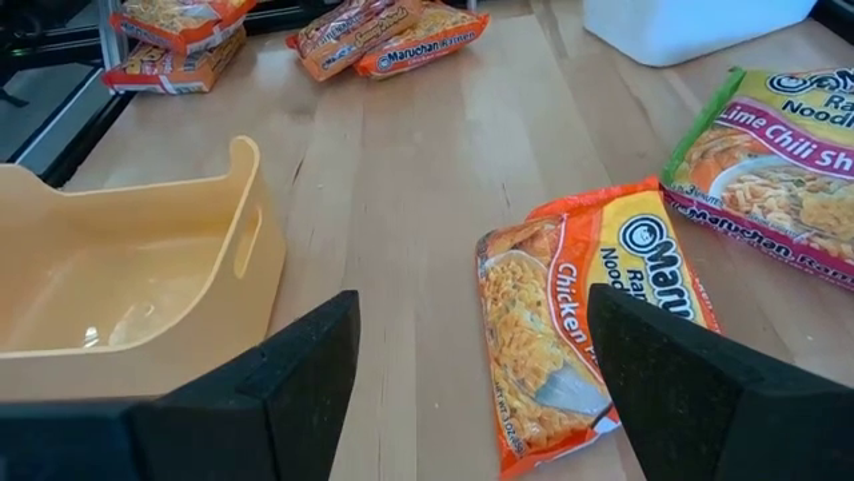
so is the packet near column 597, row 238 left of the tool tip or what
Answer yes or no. no
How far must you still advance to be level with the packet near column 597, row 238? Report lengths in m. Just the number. 0.128
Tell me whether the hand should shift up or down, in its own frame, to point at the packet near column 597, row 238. down
